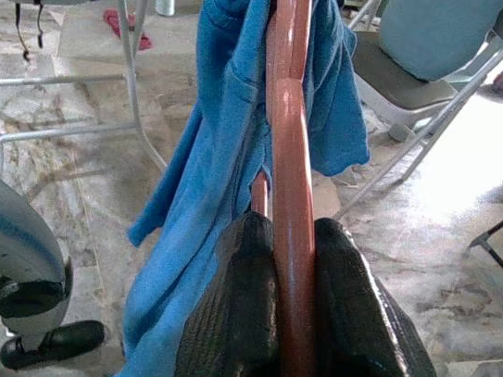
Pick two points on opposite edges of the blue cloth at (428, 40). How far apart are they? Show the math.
Actual size ~ 26.0 cm
Endpoints: (380, 40), (484, 40)
Size in the image = 484 - 380 = 104 px
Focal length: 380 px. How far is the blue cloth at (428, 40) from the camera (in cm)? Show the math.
Distance from the camera = focal length * actual size / size in the image = 380 * 26.0 / 104 = 95.0 cm
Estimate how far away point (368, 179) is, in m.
1.300
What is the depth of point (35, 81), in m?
1.172
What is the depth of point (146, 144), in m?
1.084
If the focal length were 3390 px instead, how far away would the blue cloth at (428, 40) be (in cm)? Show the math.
Distance from the camera = focal length * actual size / size in the image = 3390 * 26.0 / 104 = 847.5 cm
